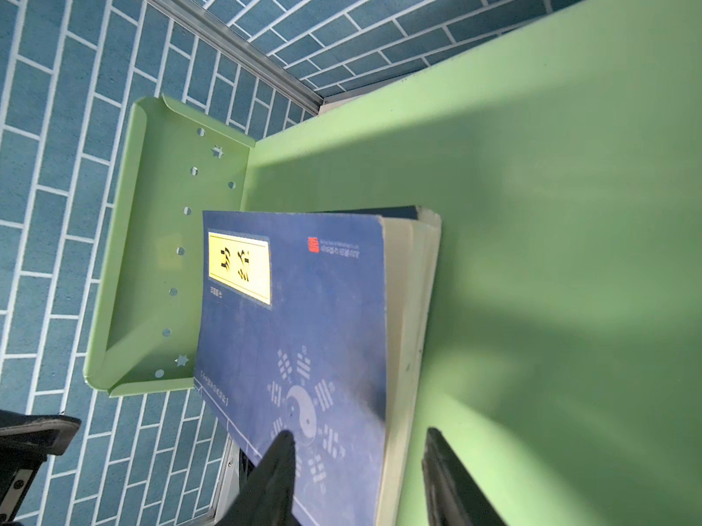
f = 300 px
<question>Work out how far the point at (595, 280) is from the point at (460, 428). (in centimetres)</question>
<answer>7 cm</answer>
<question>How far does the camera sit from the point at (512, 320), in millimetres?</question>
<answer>102 mm</answer>
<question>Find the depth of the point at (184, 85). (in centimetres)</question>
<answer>57 cm</answer>
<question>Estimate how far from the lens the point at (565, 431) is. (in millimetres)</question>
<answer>87 mm</answer>
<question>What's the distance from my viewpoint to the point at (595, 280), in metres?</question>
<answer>0.09 m</answer>
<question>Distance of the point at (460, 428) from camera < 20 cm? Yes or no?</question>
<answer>yes</answer>
